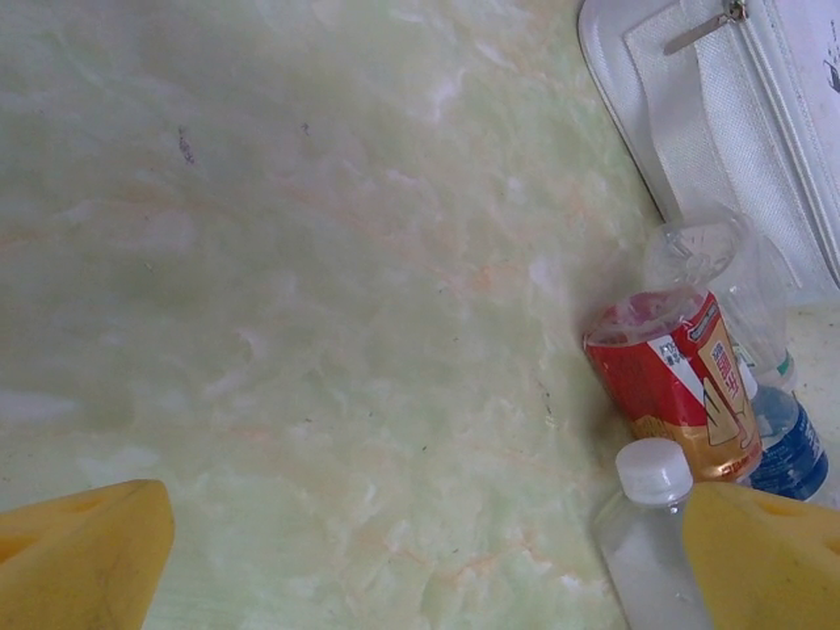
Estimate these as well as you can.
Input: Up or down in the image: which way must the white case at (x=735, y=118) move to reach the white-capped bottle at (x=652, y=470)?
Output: down
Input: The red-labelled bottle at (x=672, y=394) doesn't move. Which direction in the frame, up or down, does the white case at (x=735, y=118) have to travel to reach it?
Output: down
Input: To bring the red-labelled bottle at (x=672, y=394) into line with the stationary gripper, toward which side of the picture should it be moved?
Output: left
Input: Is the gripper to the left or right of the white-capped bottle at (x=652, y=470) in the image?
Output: left
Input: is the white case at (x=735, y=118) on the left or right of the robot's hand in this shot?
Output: right
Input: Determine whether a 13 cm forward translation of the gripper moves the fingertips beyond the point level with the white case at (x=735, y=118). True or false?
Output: False
